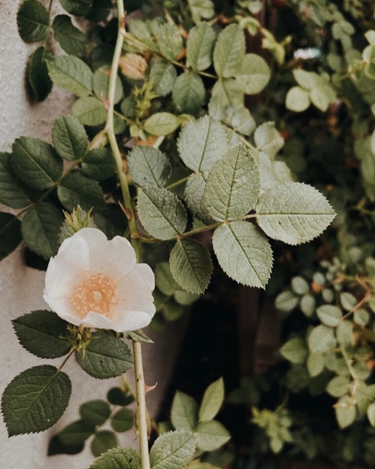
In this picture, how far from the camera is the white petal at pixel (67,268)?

379 millimeters

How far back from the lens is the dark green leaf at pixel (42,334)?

401 millimeters

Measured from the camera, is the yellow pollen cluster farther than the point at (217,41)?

no

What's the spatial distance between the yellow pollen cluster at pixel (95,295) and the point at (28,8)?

192 millimeters

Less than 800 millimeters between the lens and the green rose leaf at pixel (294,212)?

yes

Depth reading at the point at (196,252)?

410 millimeters

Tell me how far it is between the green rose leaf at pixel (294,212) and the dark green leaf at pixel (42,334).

159 millimeters

